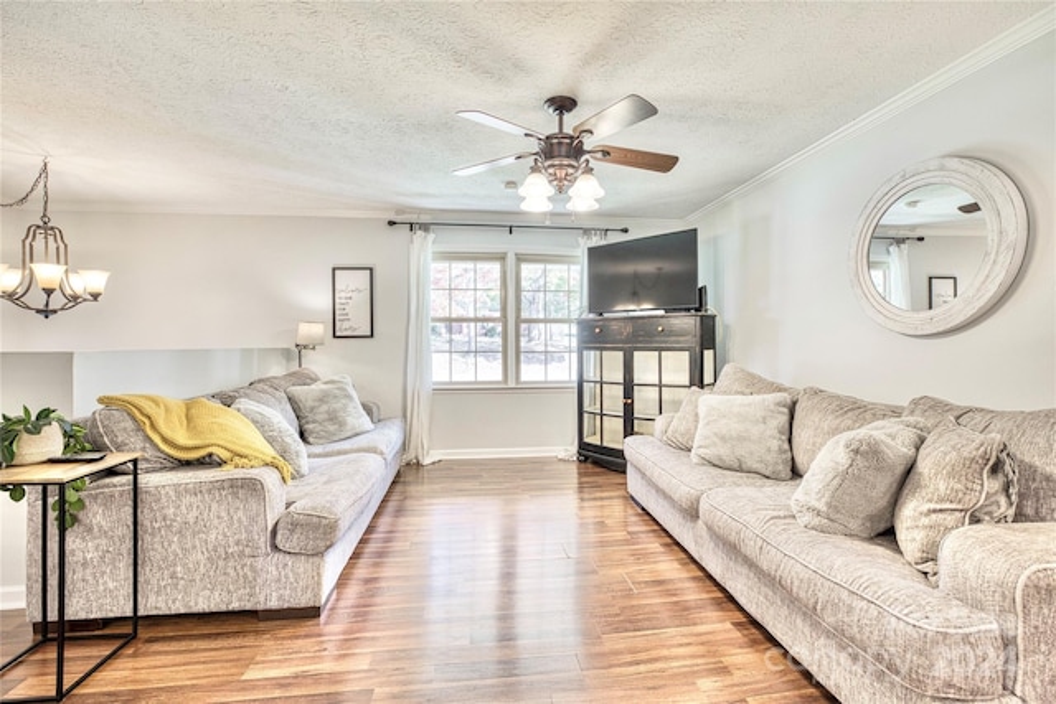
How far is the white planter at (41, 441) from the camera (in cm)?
164.4
